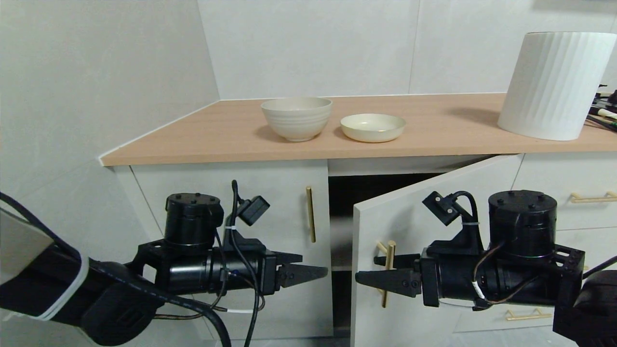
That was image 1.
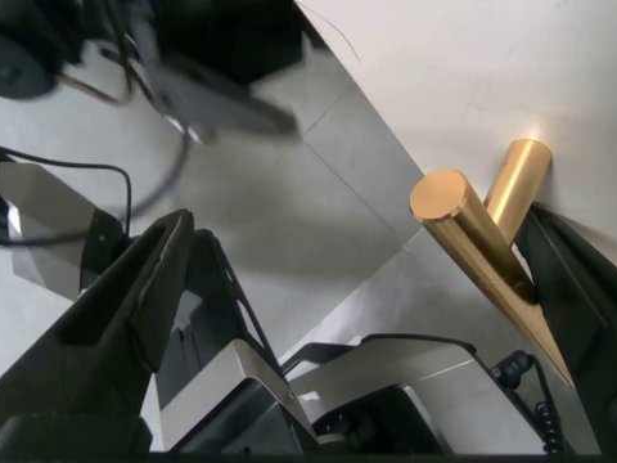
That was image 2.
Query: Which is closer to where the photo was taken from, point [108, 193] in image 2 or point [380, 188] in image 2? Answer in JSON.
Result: {"answer": "point [108, 193] in image 2"}
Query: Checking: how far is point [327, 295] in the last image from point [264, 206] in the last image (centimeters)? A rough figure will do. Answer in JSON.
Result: {"answer_cm": 31}
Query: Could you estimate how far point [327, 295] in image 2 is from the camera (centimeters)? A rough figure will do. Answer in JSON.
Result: {"answer_cm": 95}
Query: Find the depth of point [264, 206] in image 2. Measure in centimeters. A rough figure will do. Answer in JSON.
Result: {"answer_cm": 74}
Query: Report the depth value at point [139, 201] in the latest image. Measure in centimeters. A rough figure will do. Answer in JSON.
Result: {"answer_cm": 68}
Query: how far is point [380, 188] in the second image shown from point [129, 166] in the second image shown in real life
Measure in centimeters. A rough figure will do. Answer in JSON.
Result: {"answer_cm": 43}
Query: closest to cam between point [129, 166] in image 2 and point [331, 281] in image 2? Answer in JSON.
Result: {"answer": "point [129, 166] in image 2"}
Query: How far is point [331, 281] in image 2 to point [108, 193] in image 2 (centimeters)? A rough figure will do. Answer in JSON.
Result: {"answer_cm": 48}
